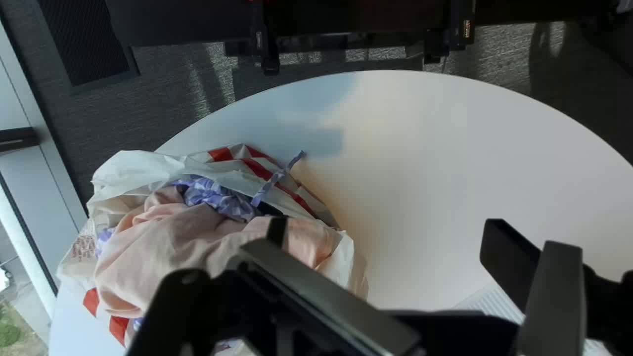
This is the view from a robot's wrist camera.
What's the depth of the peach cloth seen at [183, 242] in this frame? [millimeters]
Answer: around 348 millimeters
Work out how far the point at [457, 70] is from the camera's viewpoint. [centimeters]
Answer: around 110.4 centimeters
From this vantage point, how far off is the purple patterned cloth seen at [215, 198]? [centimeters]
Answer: around 38.5 centimeters
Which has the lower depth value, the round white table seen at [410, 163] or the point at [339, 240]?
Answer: the point at [339, 240]
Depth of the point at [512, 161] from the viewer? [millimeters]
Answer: around 474 millimeters
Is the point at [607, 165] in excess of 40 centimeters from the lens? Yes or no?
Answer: yes
